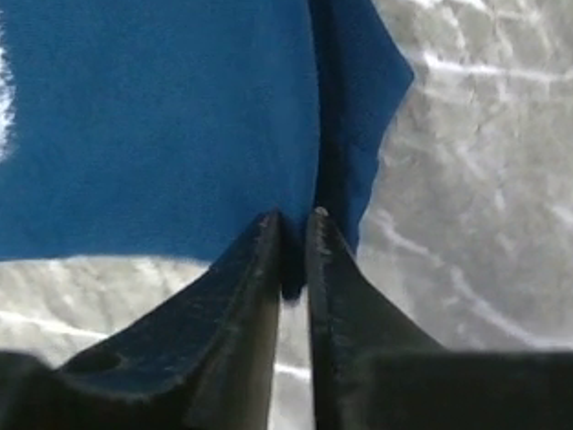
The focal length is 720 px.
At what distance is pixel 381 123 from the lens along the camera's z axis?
7.04 inches

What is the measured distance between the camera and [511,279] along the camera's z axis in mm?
194

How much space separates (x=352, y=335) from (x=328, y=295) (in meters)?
0.016

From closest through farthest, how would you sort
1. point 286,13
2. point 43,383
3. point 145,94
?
point 43,383 < point 286,13 < point 145,94

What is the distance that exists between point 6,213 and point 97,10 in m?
0.070

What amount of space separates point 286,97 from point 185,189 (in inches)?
1.65

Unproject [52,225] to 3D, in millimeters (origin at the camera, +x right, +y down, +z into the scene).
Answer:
(-68, 3, 212)

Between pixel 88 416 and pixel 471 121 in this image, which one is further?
pixel 471 121

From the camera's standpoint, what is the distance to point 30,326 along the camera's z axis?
235mm

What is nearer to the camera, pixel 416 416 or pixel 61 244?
pixel 416 416

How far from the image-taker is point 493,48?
167 mm

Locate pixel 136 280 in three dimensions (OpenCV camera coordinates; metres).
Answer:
(-0.044, 0.019, 0.218)

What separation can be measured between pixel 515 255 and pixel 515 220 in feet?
0.034

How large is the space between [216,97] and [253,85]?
0.011 metres

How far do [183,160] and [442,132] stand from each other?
0.068 metres

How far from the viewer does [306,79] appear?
6.74 inches

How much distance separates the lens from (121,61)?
0.183 metres

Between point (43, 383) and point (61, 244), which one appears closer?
point (43, 383)

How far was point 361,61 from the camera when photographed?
172 millimetres

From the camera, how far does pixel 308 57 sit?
0.555 ft

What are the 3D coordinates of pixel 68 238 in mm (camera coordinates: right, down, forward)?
(-63, 6, 214)

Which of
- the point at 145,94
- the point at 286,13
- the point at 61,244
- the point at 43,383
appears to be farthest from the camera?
the point at 61,244

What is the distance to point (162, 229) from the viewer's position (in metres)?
0.206
